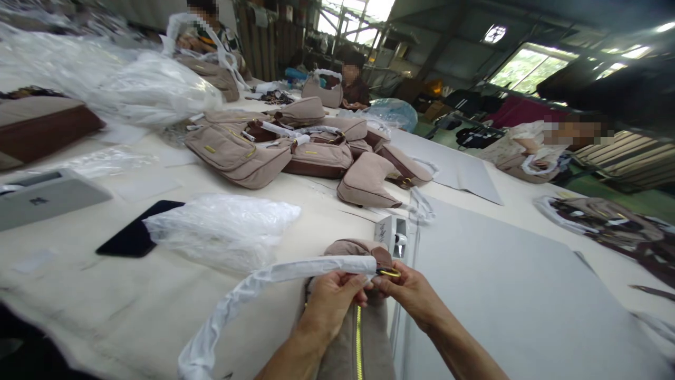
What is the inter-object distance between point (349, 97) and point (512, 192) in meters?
1.613

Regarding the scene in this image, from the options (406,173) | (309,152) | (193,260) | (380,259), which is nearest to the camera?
(380,259)

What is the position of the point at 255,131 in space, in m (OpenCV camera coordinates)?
(-0.342, -0.309, 0.678)

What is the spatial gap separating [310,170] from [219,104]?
69.5cm

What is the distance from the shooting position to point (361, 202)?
0.563m

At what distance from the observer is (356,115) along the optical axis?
1222mm

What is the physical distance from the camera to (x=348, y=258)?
0.704 ft

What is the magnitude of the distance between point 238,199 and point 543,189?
6.286 feet

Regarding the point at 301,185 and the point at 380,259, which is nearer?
the point at 380,259

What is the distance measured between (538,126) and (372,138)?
1.293 m

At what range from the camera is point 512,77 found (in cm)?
450.6

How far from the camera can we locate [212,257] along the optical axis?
14.57 inches

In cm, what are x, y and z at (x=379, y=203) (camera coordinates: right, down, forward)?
(13.7, 6.7, 55.1)

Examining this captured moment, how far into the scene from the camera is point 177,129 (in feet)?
2.029

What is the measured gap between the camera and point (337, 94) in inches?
50.63

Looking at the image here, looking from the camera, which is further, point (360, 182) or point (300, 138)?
point (300, 138)

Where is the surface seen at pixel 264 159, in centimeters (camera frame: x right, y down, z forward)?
(-22.1, -11.6, 48.8)

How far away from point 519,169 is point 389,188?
127.1 cm

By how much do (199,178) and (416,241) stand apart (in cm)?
77.1

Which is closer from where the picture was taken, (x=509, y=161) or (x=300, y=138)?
(x=300, y=138)

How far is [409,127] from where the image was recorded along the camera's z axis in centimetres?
300.6

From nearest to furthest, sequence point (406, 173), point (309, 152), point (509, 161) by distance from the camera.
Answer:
point (309, 152) → point (406, 173) → point (509, 161)

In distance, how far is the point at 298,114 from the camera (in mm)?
713
